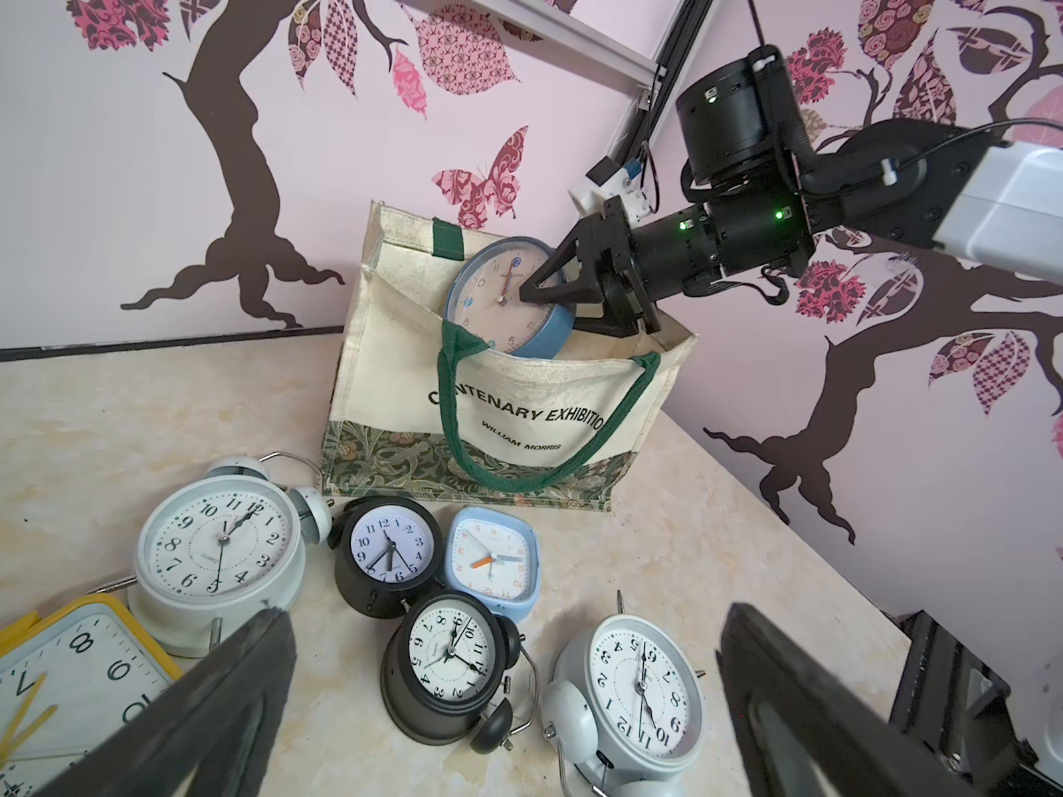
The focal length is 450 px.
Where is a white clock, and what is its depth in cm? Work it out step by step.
Pixel: (222, 554)
Edge pixels: (146, 522), (295, 597)
Size in pixels = √((295 - 146)² + (597 - 522)²) = 167 px
True size ≈ 11.5 cm
Depth = focal length · true size / size in pixels = 450 · 11.5 / 167 = 31.0 cm
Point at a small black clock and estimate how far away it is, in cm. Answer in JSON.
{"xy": [385, 538], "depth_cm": 38.7}
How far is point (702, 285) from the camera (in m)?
0.329
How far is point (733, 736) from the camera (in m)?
0.396
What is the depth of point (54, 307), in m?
0.465
